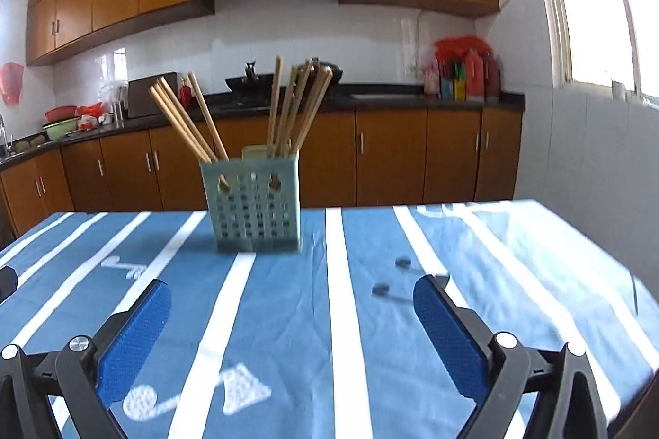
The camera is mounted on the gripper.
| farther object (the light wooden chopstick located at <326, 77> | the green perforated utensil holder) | green perforated utensil holder |
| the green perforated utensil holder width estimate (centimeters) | 13 |
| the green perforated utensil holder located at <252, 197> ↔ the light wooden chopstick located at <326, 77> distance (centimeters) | 19 |
